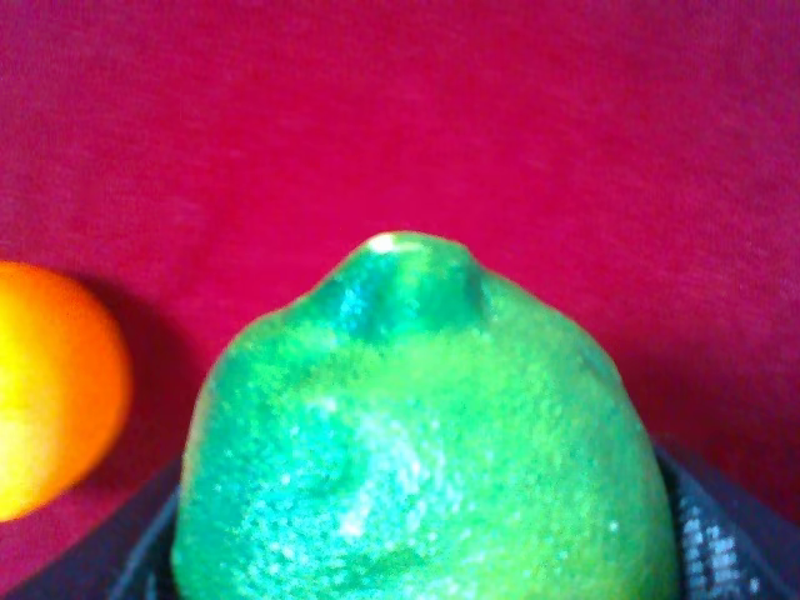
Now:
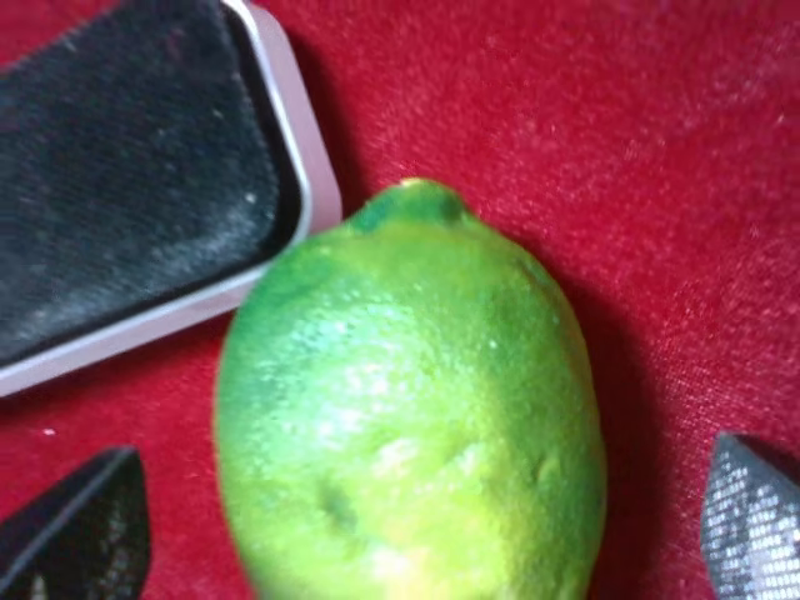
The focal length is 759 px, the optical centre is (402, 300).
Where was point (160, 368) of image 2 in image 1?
out of view
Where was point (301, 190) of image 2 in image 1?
out of view
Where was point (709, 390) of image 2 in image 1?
out of view
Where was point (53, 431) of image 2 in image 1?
out of view
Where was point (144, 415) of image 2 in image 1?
out of view
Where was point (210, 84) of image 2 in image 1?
out of view
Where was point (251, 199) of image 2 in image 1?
out of view
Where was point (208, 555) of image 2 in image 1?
out of view
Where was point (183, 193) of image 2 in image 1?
out of view
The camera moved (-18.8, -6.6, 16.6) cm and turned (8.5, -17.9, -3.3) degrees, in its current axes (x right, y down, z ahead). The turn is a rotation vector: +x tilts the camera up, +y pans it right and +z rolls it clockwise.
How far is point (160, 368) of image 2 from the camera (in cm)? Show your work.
Match in image 1: out of view, so can't triangulate
Depth ≈ 17.8 cm
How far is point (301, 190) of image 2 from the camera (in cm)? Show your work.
Match in image 1: out of view, so can't triangulate
Depth ≈ 14.1 cm
